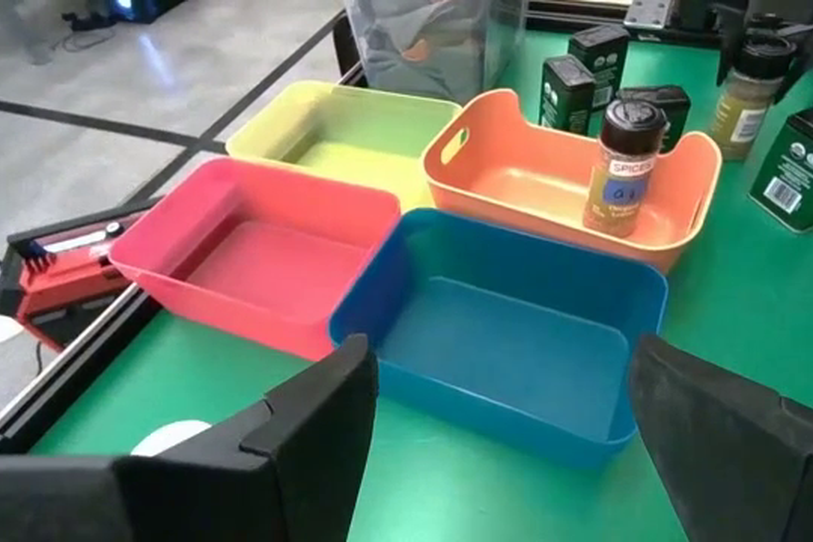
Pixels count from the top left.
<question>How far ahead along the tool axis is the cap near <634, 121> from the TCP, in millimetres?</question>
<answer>264 mm</answer>
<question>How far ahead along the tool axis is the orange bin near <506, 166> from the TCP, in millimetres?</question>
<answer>390 mm</answer>
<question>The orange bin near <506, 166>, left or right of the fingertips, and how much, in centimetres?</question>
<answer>right: 3.8 cm</answer>
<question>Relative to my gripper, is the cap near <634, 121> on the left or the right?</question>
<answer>right</answer>
